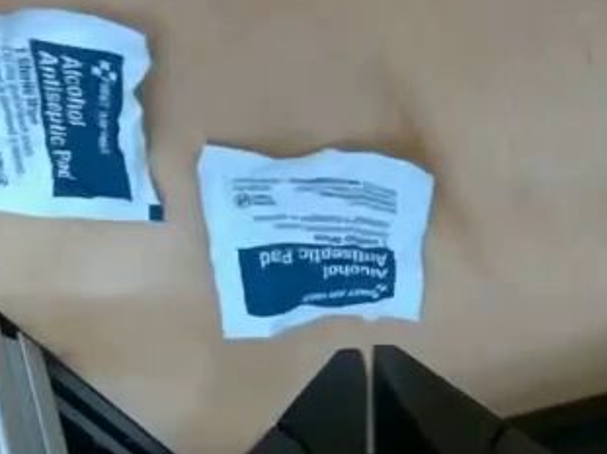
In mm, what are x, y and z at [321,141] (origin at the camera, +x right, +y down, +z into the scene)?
(3, -16, 123)

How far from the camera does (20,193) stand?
0.434 ft

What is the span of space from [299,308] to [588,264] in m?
0.07

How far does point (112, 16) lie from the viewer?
11.2 centimetres

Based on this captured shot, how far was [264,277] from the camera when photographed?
0.14m

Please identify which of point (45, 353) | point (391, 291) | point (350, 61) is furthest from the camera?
point (45, 353)

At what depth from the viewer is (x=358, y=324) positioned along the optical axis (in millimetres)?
153

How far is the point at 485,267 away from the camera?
0.14 m

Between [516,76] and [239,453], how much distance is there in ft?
0.46

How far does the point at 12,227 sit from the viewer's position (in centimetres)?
14.4

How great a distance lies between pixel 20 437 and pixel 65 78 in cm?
9.6

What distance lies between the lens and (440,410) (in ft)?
0.25

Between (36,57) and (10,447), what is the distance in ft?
0.32

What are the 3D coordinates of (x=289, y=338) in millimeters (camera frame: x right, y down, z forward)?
(-3, 28, 159)

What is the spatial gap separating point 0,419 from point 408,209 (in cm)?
11.3

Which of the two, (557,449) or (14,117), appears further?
(557,449)

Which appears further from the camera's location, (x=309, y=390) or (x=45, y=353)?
(x=45, y=353)

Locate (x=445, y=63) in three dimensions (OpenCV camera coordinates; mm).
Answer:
(25, -28, 111)

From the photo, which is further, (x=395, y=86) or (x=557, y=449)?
(x=557, y=449)

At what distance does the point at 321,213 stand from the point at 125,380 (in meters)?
0.08

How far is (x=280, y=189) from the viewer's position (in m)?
0.13

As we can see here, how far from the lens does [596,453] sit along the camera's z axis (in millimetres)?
160

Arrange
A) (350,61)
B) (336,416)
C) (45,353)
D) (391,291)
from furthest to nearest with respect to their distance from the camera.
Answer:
(45,353)
(391,291)
(350,61)
(336,416)
